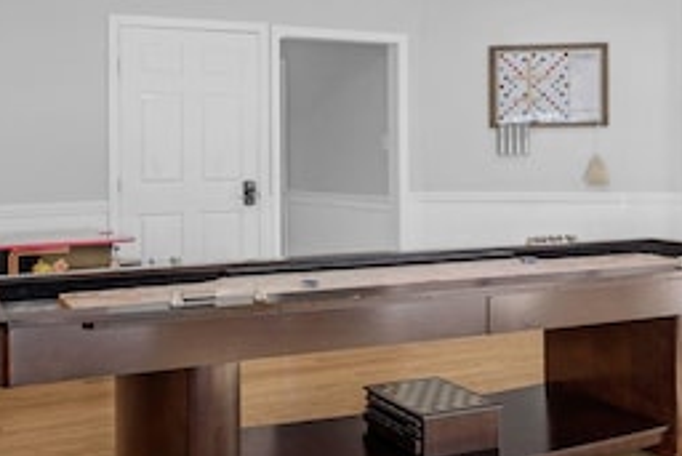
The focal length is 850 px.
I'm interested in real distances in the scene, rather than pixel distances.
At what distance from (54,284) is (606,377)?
2.28m

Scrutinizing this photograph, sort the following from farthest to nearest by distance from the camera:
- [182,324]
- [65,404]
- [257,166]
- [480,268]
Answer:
1. [257,166]
2. [65,404]
3. [480,268]
4. [182,324]

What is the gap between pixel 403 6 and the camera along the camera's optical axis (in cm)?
646

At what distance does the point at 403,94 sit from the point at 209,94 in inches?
64.8

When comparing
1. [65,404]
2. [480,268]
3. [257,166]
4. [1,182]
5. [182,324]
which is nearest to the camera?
[182,324]

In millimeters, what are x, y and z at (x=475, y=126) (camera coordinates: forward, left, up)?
(6608, -961, 774)

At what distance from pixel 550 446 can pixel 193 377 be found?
4.59ft

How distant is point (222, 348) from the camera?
2.33 metres

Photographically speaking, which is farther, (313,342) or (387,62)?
(387,62)

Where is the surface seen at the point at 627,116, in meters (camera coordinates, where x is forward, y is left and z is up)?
(6.57, -2.00, 0.83)

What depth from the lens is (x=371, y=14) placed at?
6313 mm

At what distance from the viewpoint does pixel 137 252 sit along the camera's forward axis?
5408 mm

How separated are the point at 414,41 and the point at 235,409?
4.60 m

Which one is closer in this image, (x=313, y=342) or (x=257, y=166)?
(x=313, y=342)

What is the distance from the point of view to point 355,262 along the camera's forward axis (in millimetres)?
3301

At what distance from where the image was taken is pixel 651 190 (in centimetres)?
660

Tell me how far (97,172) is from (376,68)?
2.68 m

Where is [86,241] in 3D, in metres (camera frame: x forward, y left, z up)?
(4.53, 1.41, -0.07)

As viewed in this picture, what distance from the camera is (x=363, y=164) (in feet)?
23.5

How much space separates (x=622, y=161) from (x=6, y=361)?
5420 millimetres

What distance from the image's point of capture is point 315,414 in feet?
13.4

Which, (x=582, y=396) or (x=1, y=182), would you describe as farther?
(x=1, y=182)

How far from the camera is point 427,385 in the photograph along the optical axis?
3.32 meters
